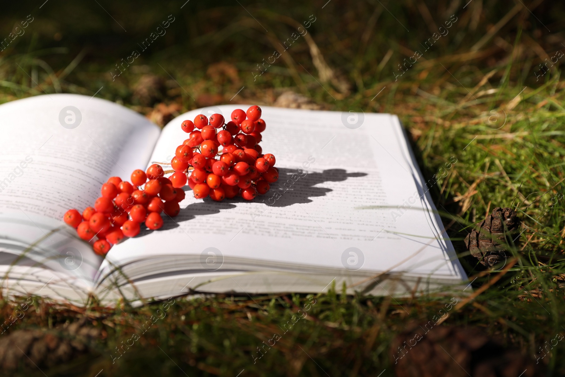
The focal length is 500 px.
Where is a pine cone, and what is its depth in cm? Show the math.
Pixel: (493, 236)
Edges: (477, 258), (512, 210)
Apparent size = √((512 - 477)² + (258 - 210)²) = 59 px
Real size ≈ 2.6 cm
Distance from the camera = focal length · real size / apparent size = 500 · 2.6 / 59 = 22.0 cm
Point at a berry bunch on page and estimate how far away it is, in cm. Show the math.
Pixel: (185, 162)
Edges: (78, 233), (263, 129)
Apparent size = √((263 - 78)² + (233 - 129)²) = 212 px
Real size ≈ 9.1 cm
Distance from the camera = focal length · real size / apparent size = 500 · 9.1 / 212 = 21.5 cm
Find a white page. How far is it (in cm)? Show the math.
Pixel: (313, 201)
Edges: (109, 252), (432, 204)
Apparent size = √((432 - 109)² + (252 - 204)²) = 327 px
Real size ≈ 14.3 cm
Distance from the camera = focal length · real size / apparent size = 500 · 14.3 / 327 = 21.9 cm
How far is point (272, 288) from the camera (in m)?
0.198
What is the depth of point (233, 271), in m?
0.196
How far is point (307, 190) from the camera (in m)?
0.234
